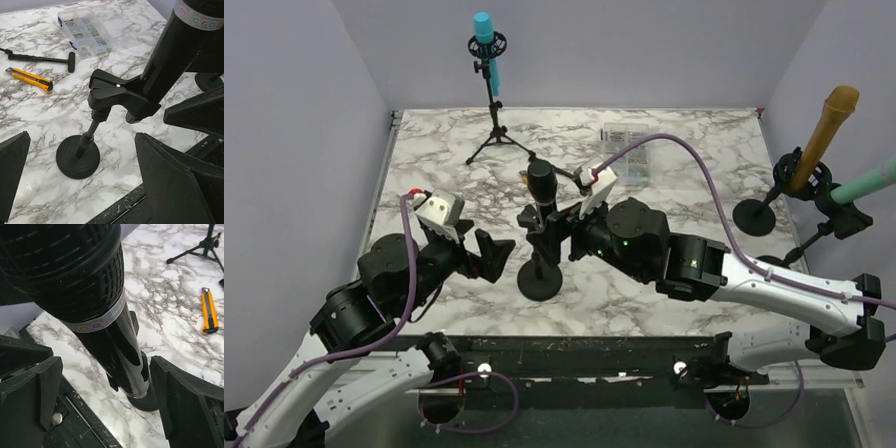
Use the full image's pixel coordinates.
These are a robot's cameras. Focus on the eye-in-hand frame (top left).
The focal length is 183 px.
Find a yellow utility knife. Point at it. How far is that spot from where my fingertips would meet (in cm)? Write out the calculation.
Where the fingertips would meet: at (83, 137), depth ≈ 14.9 cm
Yellow utility knife: at (29, 79), depth ≈ 52.0 cm
Ahead = object depth - fingertip depth = 52.0 - 14.9 = 37.1 cm
Right of the fingertips ≈ -17.1 cm
Down from the fingertips ≈ -11.8 cm
Straight-line distance = √(ahead² + right² + down²) = √(37.1² + (-17.1)² + (-11.8)²) = 42.5 cm
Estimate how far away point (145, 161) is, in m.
0.12
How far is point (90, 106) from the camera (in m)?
0.20
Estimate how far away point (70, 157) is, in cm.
44.5
